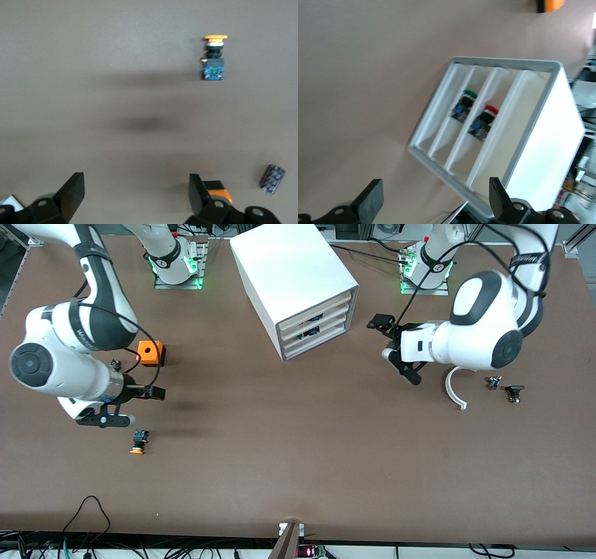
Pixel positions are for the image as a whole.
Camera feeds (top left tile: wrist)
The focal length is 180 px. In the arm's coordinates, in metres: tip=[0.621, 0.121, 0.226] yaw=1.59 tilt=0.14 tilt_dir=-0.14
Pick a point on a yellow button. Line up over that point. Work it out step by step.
Yellow button: at (214, 56)
Where the gripper would land: (146, 112)
Gap right in the picture ≈ 0.127 m
Gap up in the picture ≈ 0.112 m
Picture right, in the arm's axes = (cos(yaw), sin(yaw)) = (cos(1.59), sin(1.59)) = (-0.019, 1.000)
Picture up, in the arm's axes = (-sin(yaw), cos(yaw)) = (-1.000, -0.019)
Move = gap right * picture right + gap up * picture up = 0.127 * (-0.019, 1.000) + 0.112 * (-1.000, -0.019) = (-0.114, 0.125) m
Goal = tip + move = (0.621, 0.121) + (-0.114, 0.125) = (0.507, 0.246) m
Length of the move = sqrt((-0.114)^2 + 0.125^2) = 0.169 m
Lined up already (within 0.02 m)? 0.169 >= 0.02, so no
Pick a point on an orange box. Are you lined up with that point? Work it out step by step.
Orange box: at (219, 193)
Where the gripper would land: (146, 112)
Gap right in the picture ≈ 0.160 m
Gap up in the picture ≈ -0.176 m
Picture right, in the arm's axes = (cos(yaw), sin(yaw)) = (cos(1.59), sin(1.59)) = (-0.019, 1.000)
Picture up, in the arm's axes = (-sin(yaw), cos(yaw)) = (-1.000, -0.019)
Move = gap right * picture right + gap up * picture up = 0.160 * (-0.019, 1.000) + (-0.176) * (-1.000, -0.019) = (0.173, 0.163) m
Goal = tip + move = (0.621, 0.121) + (0.173, 0.163) = (0.794, 0.284) m
Length of the move = sqrt(0.173^2 + 0.163^2) = 0.238 m
Lined up (within 0.02 m)? 0.238 >= 0.02, so no
